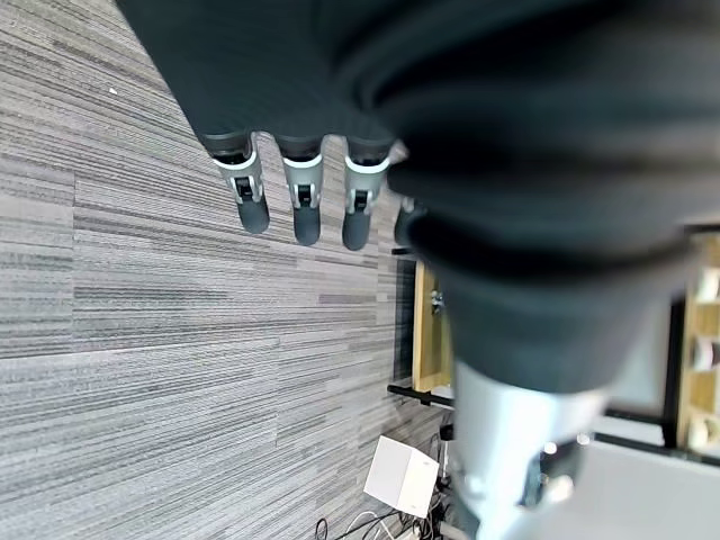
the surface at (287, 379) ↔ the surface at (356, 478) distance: 514 millimetres.
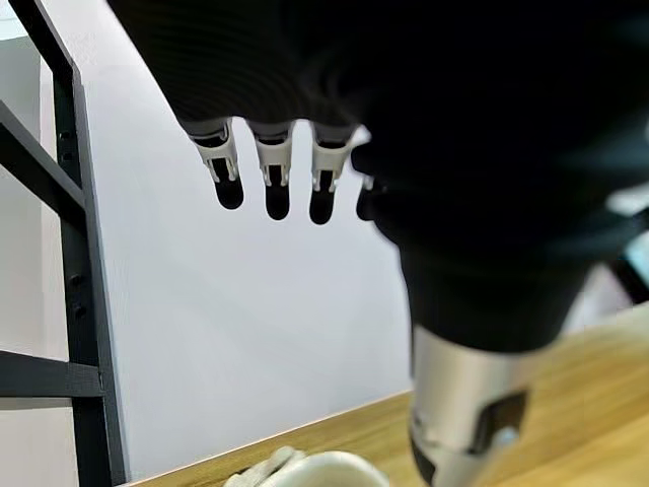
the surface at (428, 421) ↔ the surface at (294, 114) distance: 84 millimetres.
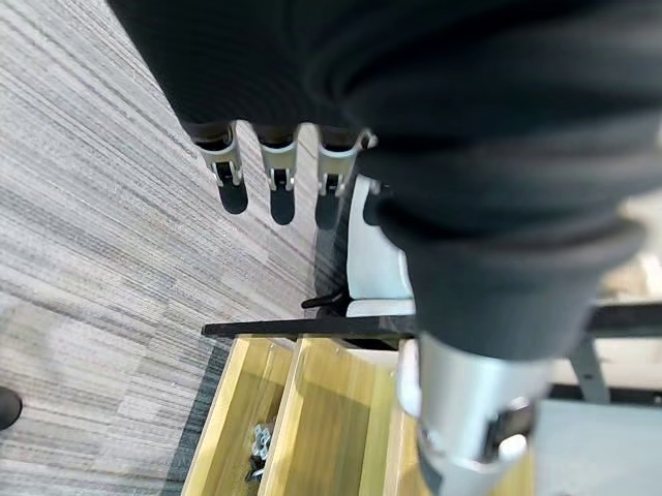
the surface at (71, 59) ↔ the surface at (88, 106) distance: 87 millimetres.
